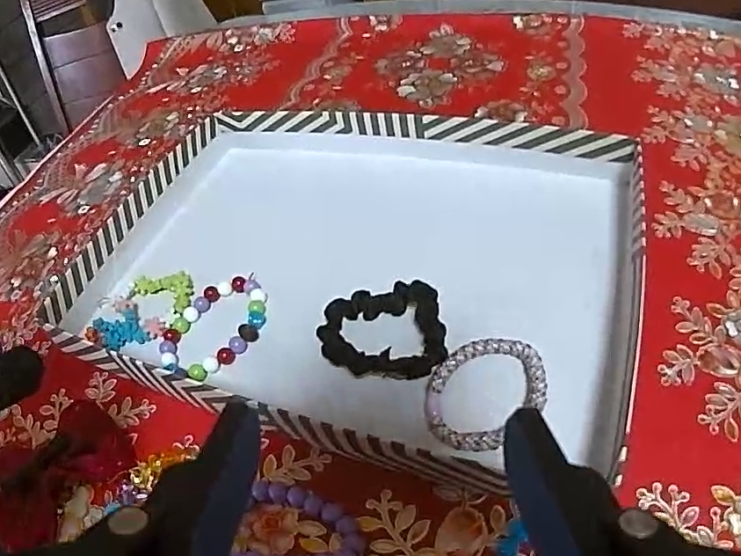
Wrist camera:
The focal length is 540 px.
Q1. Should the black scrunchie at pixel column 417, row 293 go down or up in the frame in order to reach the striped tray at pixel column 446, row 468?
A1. down

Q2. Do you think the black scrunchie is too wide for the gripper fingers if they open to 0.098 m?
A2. no

